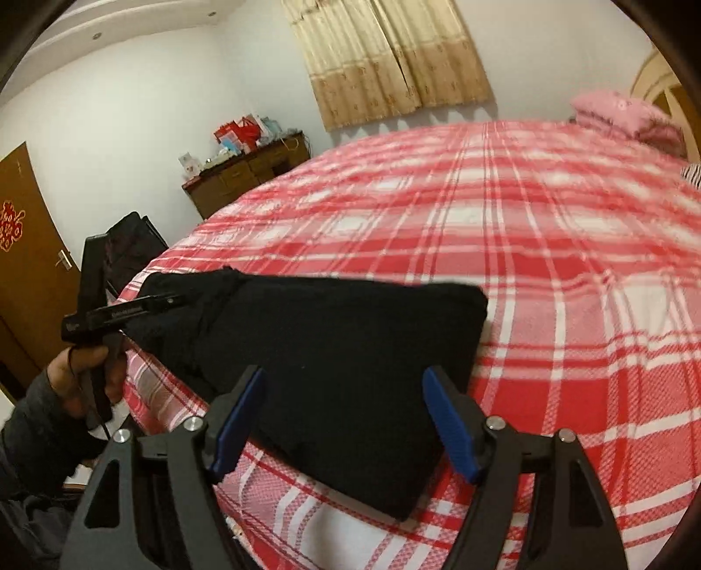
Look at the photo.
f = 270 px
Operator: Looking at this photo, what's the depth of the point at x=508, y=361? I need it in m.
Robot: 0.125 meters
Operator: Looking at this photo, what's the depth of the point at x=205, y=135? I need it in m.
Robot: 1.974 meters
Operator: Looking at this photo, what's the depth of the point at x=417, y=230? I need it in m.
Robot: 0.270 meters
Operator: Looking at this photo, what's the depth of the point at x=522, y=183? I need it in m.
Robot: 0.289 meters
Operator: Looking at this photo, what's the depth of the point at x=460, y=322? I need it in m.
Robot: 0.142 meters
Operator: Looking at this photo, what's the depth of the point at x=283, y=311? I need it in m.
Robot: 0.209 meters
